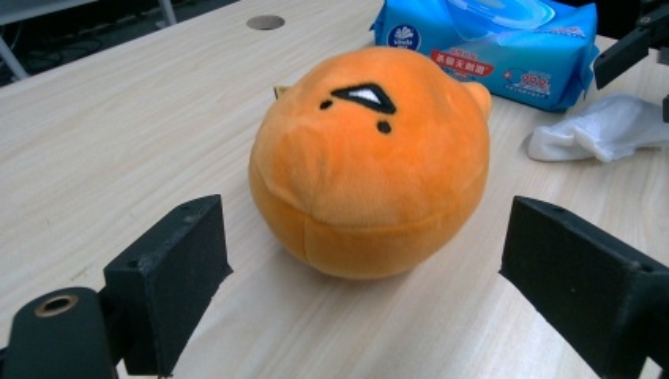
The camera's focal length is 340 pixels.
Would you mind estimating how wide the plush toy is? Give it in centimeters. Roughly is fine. 10 cm
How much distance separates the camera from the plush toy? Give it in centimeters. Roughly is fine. 13 cm
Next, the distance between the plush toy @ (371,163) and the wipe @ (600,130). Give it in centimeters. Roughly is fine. 24 cm
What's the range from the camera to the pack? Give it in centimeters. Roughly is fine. 30 cm
